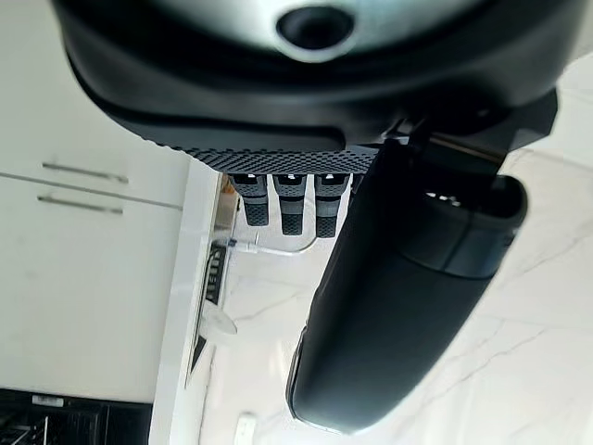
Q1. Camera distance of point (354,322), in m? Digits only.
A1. 0.068

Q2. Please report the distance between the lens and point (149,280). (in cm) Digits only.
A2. 53.5

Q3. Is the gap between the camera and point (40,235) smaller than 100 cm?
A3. Yep.

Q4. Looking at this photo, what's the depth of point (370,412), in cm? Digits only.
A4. 8.3

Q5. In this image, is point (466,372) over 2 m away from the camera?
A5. Nope.

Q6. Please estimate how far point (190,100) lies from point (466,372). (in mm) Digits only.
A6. 1414

